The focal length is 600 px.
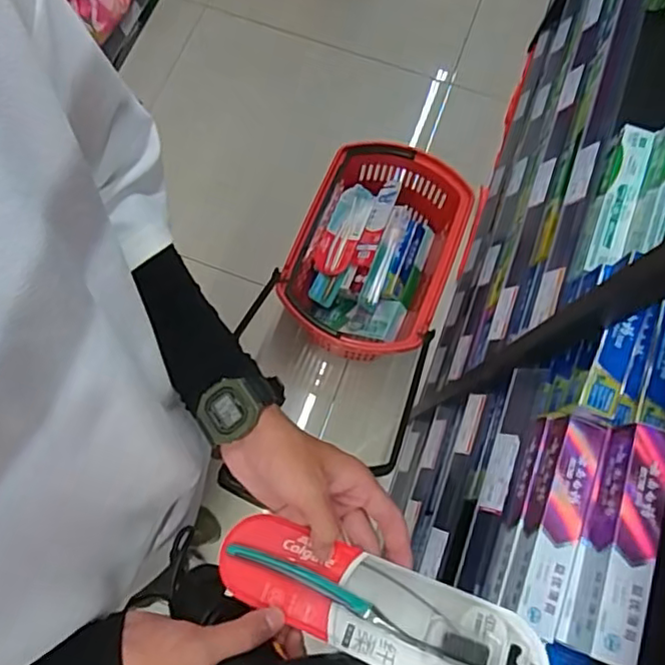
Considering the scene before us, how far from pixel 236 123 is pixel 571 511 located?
5.541 ft

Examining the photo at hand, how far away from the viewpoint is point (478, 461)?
0.90m

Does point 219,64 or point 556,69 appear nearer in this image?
point 556,69

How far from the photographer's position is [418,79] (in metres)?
1.73

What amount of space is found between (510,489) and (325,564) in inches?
13.65

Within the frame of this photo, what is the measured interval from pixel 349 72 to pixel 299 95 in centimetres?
17.8

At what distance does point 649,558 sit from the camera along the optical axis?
0.57 m

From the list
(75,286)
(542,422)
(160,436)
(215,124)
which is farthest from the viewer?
(215,124)

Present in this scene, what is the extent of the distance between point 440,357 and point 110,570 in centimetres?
111.2

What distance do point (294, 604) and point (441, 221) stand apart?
1137 mm

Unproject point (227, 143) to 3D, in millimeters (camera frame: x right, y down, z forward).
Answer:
(-357, -645, 1991)

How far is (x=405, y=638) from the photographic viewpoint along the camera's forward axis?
391 millimetres

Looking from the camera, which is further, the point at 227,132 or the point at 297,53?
the point at 227,132

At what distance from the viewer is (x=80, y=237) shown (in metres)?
0.32

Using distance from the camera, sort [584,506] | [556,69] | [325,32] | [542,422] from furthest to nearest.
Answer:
[325,32], [556,69], [542,422], [584,506]

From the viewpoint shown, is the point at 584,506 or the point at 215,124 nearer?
the point at 584,506

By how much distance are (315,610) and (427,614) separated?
0.07 meters

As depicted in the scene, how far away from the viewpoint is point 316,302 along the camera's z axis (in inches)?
53.90

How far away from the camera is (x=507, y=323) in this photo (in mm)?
981

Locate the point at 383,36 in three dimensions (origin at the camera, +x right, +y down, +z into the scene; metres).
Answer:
(0.153, -0.902, 1.797)

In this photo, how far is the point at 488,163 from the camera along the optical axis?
1.92 m

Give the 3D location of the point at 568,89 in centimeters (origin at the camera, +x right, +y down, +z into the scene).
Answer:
(44.8, -46.4, 115.4)

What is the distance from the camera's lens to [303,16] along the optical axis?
5.855ft
